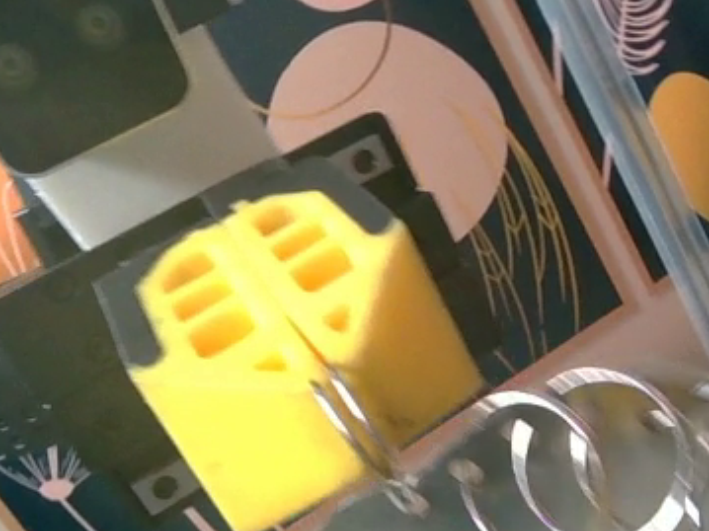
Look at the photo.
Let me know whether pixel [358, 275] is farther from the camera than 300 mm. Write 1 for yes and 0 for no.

0

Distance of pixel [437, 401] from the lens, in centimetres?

It's 12.1 cm away.

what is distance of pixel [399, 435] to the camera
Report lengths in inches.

I'd say 4.4 in.

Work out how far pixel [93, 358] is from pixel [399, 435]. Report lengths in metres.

They're about 0.087 m apart.

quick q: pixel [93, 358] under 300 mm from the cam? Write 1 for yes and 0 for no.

1

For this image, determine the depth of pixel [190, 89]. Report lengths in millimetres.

172 mm.

